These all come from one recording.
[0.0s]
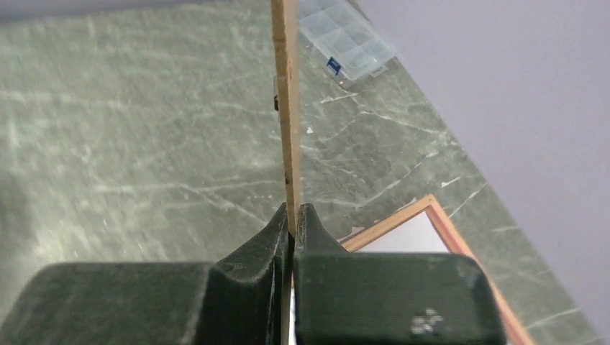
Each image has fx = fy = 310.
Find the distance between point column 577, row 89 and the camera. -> ~41.7 cm.
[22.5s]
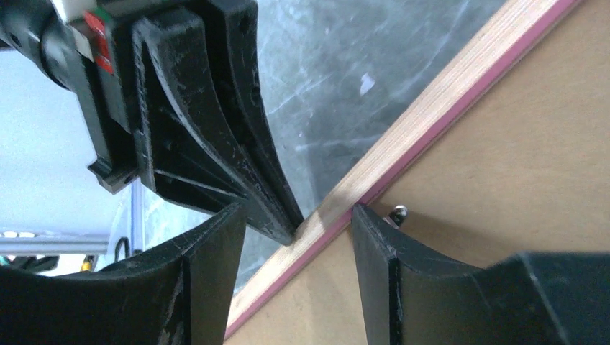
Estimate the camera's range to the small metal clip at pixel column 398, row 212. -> ~13.8 cm.
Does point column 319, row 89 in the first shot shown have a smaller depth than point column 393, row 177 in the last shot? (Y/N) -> N.
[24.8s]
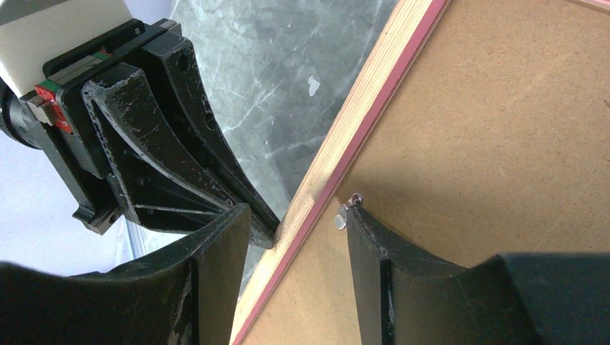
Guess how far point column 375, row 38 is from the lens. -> ~15.8 cm.
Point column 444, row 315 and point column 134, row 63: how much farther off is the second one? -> ~8.6 cm.
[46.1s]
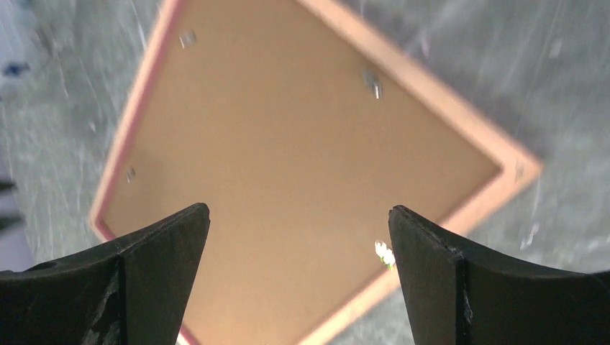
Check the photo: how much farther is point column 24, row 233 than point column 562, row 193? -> ~40.8 cm.
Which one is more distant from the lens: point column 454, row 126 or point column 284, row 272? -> Point column 284, row 272.
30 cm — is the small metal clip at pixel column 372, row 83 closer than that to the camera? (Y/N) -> Y.
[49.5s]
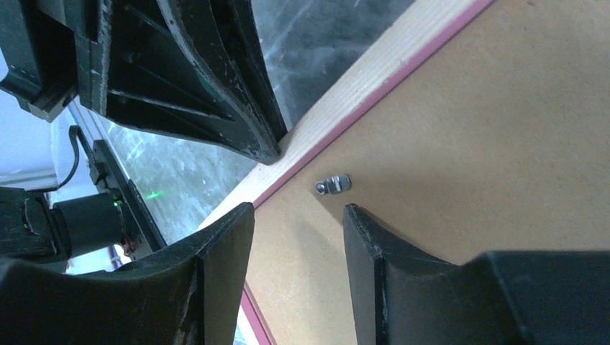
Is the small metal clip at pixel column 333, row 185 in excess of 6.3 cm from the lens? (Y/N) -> Y.
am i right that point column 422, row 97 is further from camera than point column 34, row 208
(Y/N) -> N.
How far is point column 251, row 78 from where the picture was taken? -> ~13.3 cm.
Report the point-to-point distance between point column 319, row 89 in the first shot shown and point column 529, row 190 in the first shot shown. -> ~39.5 cm.
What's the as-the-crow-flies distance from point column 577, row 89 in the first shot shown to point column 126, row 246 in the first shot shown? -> ~62.0 cm.
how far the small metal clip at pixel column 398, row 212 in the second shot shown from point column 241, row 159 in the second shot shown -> ~7.5 cm.
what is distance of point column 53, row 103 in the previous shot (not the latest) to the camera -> ~46.4 cm.
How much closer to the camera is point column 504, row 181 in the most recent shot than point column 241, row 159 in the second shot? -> 3.3 cm.
